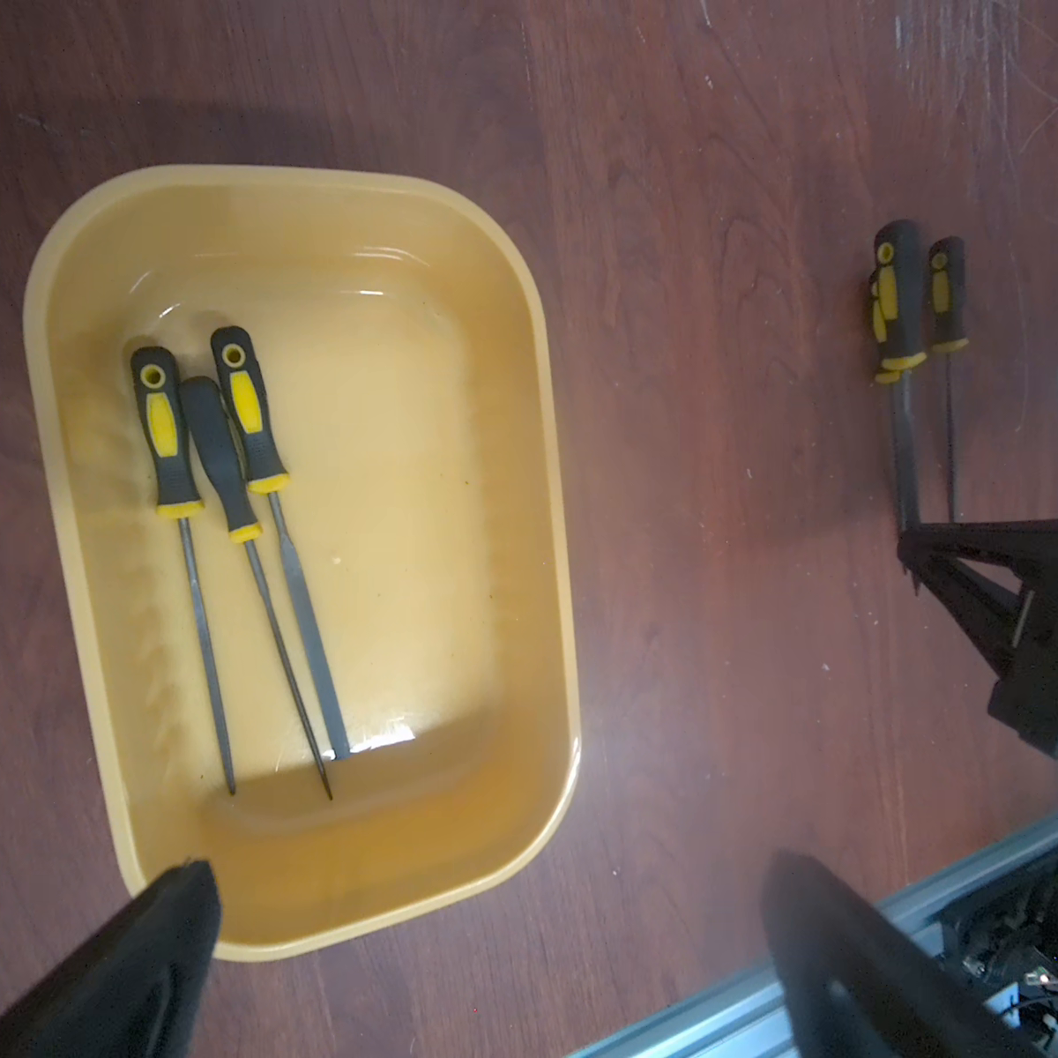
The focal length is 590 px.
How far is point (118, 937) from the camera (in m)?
0.074
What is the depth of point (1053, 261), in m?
0.407
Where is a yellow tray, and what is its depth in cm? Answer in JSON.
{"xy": [370, 277], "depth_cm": 25.9}
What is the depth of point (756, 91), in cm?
32.2
